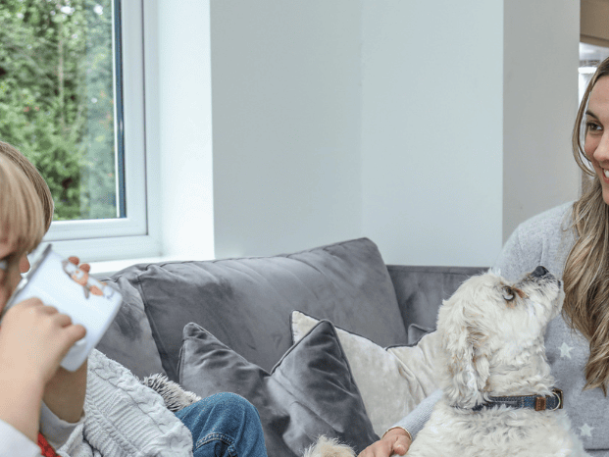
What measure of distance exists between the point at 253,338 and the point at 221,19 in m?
1.17

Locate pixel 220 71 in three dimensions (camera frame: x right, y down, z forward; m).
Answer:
(-0.29, -0.53, 2.62)

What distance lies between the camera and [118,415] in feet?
4.37

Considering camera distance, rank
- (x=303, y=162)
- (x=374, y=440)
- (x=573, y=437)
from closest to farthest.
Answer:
(x=573, y=437) < (x=374, y=440) < (x=303, y=162)

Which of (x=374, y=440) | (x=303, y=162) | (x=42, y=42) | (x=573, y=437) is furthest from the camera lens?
(x=303, y=162)

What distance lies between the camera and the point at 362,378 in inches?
79.5

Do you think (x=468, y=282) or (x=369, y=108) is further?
(x=369, y=108)

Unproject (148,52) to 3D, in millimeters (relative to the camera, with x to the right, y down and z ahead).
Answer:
(-547, -615, 2710)

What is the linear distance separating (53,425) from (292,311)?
52.4 inches

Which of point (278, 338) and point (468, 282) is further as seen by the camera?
point (278, 338)

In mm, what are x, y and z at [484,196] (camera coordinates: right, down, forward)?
(683, -119, 2996)

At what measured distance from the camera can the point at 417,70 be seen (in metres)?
3.12

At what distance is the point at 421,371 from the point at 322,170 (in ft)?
3.74

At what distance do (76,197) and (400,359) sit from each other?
1.23m

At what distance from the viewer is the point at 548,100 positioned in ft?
10.6

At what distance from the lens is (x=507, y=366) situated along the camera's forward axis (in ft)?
5.17

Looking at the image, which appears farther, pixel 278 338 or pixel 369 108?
pixel 369 108

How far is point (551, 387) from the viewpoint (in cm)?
161

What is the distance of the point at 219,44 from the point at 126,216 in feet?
2.23

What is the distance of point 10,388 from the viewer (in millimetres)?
637

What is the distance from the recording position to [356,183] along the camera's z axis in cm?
325

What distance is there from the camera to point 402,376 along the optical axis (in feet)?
6.92

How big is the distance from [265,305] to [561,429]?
0.83m
